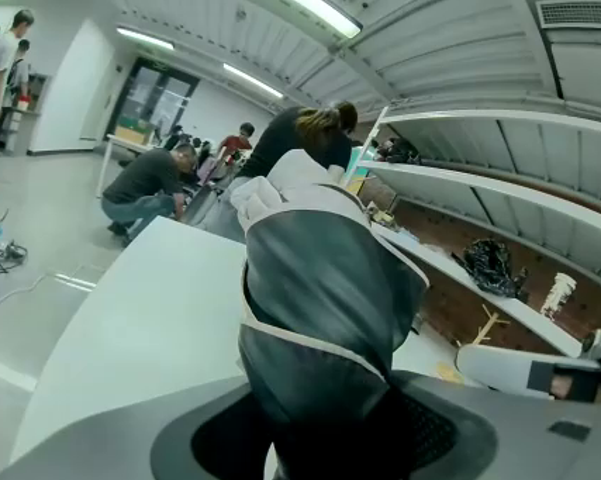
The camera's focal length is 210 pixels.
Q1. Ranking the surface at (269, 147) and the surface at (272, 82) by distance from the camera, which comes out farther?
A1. surface at (272, 82)

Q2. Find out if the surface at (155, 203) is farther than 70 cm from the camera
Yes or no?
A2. yes

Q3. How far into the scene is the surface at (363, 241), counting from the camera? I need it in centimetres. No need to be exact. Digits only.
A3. 9

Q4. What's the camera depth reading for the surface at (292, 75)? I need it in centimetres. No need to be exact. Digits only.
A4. 348

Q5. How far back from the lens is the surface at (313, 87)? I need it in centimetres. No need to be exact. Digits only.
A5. 362

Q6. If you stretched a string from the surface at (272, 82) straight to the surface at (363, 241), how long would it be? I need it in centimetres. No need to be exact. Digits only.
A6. 481

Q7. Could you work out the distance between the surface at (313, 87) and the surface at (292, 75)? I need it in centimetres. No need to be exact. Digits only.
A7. 45

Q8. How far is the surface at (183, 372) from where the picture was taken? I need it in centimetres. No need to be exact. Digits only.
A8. 18

